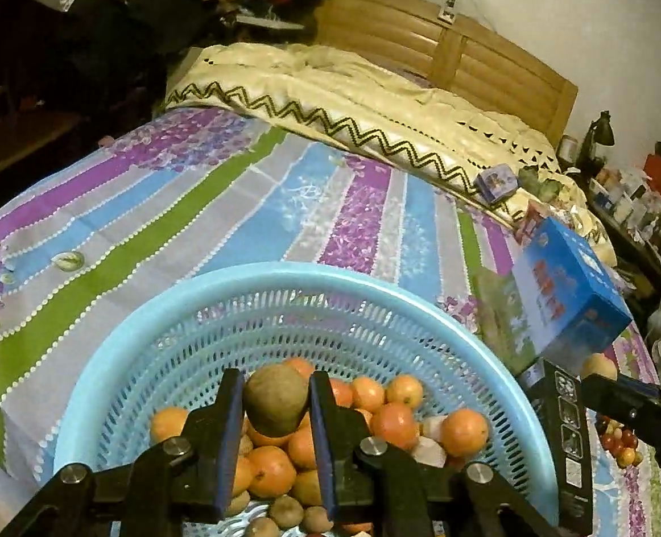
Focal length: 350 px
Query: how far apart the surface at x=522, y=218 and the blue basket @ x=168, y=346
(Use none if it's out of view.)
Result: 0.876 m
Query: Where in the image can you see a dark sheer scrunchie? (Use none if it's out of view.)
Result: none
Query: Depth comparison between the surface at x=102, y=334 and the surface at x=166, y=299: which is farther?
Result: the surface at x=102, y=334
Query: How far off is the surface at x=269, y=215 from the surface at x=111, y=105?
Result: 0.817 m
Query: What's the length of the vector from the brown fruit @ x=275, y=407 to the surface at x=99, y=410? (Use none if it's out of view.)
Result: 0.123 m
